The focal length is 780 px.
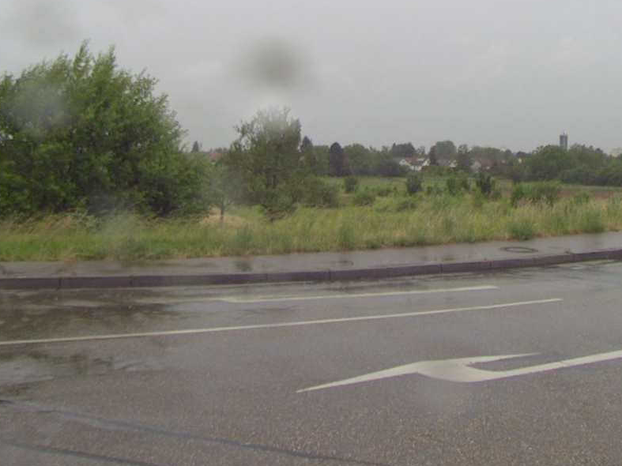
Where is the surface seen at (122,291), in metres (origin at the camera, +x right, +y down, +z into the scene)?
(-2.61, 0.76, 10.96)

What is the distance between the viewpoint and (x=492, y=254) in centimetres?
1384

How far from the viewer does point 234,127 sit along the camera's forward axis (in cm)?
4867

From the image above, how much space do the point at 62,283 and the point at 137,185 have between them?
1012 cm

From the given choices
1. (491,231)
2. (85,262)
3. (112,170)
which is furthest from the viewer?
(112,170)

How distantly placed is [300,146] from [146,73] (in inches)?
1093

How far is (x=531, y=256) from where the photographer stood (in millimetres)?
13851

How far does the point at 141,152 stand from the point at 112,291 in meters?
12.1

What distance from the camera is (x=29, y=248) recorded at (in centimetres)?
1391

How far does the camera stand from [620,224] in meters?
18.5

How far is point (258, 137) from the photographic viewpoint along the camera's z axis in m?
47.9

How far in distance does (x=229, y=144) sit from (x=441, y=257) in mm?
36360

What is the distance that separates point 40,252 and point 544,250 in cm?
902

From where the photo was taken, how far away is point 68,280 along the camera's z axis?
37.3ft

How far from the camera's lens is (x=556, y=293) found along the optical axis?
10.1 metres

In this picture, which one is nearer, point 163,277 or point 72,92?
point 163,277

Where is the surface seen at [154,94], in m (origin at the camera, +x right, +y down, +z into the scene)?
(-5.04, -4.30, 24.97)

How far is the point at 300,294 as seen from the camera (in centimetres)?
1032

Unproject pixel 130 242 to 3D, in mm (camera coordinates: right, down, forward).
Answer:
(-3207, 147, 13915)

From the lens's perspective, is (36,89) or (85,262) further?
(36,89)

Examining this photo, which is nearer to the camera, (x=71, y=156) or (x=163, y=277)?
(x=163, y=277)

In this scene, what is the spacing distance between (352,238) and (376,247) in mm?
532

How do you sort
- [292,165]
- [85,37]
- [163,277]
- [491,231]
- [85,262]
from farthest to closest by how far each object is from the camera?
1. [292,165]
2. [85,37]
3. [491,231]
4. [85,262]
5. [163,277]
